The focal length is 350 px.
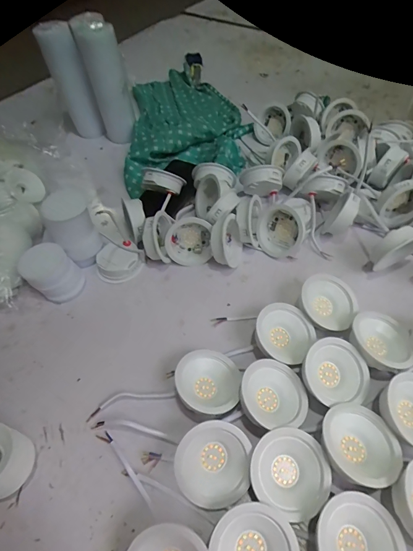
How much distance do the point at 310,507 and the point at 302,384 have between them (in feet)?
0.358

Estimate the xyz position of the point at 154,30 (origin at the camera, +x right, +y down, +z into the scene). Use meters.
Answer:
(-0.155, -0.725, 1.024)

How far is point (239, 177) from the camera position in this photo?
56.6 centimetres

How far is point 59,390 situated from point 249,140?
55.7 cm

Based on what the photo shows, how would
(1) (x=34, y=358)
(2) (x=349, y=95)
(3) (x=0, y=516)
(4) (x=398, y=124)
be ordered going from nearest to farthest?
1. (3) (x=0, y=516)
2. (1) (x=34, y=358)
3. (4) (x=398, y=124)
4. (2) (x=349, y=95)

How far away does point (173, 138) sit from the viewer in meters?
0.619

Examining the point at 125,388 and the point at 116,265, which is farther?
the point at 116,265

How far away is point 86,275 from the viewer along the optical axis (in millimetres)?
495

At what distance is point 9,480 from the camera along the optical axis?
31.7 centimetres

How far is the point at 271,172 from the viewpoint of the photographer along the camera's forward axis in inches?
20.79

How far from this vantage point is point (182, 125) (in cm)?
63.6

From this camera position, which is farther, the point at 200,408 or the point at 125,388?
the point at 125,388

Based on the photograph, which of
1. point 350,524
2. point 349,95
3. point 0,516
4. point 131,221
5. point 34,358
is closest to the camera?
point 350,524

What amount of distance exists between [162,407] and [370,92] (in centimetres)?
77.3

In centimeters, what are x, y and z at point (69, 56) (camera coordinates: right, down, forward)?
(-25.0, -40.1, 63.1)

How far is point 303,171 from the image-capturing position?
1.750 feet

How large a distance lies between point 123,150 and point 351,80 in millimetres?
538

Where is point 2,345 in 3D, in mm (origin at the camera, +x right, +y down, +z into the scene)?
(-254, 87, 430)

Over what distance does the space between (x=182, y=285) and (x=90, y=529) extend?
286 millimetres

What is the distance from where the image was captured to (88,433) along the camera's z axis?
373mm

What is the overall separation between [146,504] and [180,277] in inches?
10.78

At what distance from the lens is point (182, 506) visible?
1.039 feet

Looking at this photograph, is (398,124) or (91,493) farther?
(398,124)
